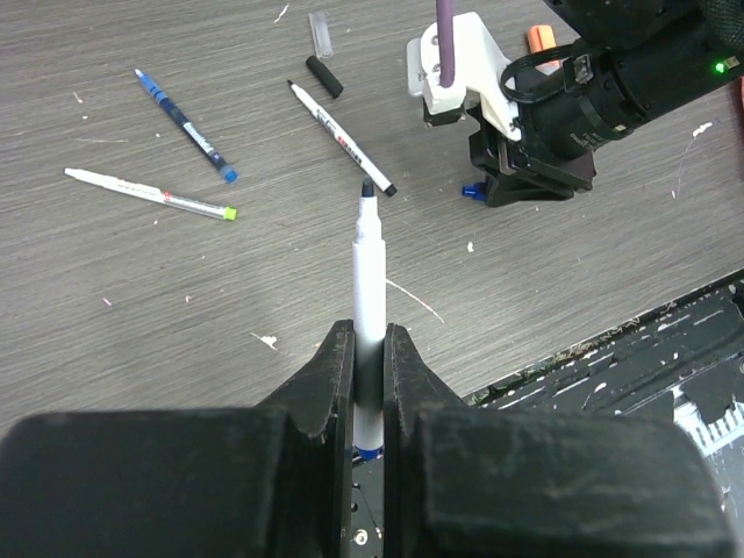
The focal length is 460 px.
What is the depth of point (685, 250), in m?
0.450
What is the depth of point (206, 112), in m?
0.376
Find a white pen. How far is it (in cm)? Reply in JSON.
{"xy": [340, 134], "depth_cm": 38.7}
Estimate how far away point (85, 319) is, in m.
0.329
